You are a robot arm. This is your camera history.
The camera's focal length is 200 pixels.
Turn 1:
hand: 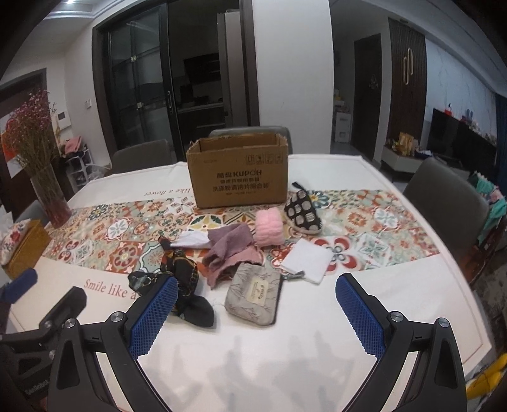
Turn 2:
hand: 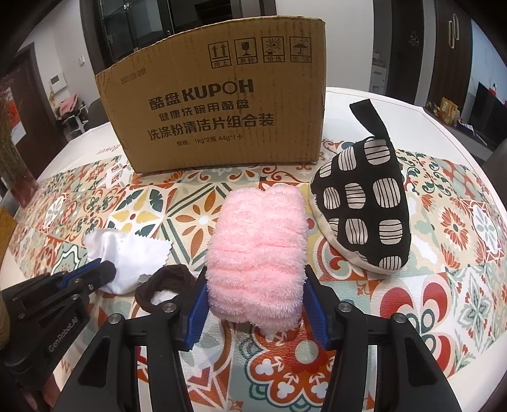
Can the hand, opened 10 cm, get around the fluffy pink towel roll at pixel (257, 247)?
yes
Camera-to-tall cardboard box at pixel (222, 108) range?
15.5 cm
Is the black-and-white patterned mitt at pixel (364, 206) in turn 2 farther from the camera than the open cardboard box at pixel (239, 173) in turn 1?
no
